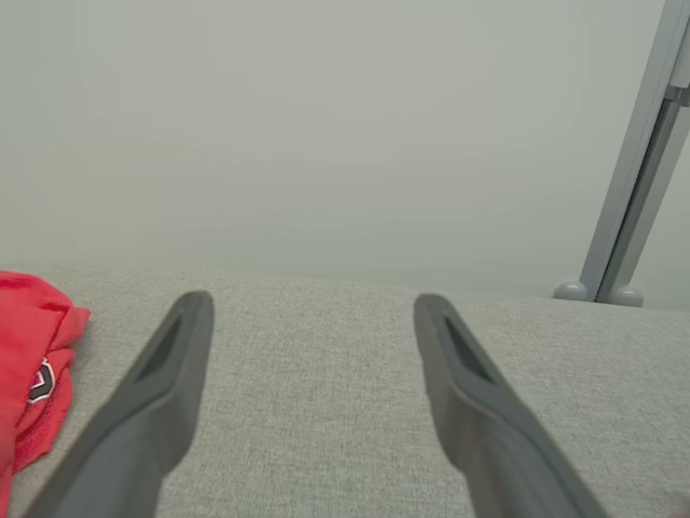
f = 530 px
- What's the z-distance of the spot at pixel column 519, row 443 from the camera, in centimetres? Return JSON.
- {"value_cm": 7}
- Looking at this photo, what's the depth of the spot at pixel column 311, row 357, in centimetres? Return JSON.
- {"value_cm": 31}
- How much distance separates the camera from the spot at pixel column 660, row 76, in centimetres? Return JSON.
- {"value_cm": 59}
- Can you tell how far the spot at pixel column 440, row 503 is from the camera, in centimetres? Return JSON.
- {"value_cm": 22}
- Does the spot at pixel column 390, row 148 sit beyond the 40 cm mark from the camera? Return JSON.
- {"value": true}
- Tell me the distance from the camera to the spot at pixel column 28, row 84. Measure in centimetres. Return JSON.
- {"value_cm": 64}
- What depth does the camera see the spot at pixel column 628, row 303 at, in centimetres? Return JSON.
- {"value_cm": 70}
